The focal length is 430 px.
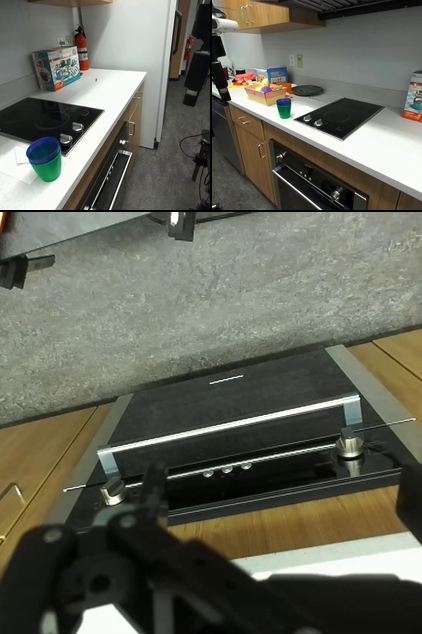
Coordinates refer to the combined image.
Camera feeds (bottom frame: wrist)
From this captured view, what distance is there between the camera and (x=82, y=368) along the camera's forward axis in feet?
4.34

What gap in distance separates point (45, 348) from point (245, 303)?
2.044 feet

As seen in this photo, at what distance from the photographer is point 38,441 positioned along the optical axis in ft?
3.68

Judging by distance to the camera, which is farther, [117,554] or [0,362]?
[0,362]

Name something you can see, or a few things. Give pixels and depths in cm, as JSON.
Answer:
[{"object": "oven", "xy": [226, 399], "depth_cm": 86.5}, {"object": "grey floor", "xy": [260, 293], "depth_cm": 118.1}]

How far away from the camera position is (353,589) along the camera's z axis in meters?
0.09

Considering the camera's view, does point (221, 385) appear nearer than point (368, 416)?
No

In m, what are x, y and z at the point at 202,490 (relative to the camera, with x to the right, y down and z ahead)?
(-0.013, 0.102, 0.654)

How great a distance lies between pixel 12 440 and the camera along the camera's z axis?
118.6 centimetres

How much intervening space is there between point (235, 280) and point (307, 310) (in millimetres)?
214

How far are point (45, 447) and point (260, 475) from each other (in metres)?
0.64

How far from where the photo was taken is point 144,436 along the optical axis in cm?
75.9

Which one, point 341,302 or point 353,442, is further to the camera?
point 341,302

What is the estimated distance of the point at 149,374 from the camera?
1.31 m

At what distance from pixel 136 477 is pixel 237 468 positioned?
7.25 inches

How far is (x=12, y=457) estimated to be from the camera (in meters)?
1.06

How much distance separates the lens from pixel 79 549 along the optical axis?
0.11m

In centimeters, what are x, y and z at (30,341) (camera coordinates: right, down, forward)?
(-55.2, -24.9, 130.1)
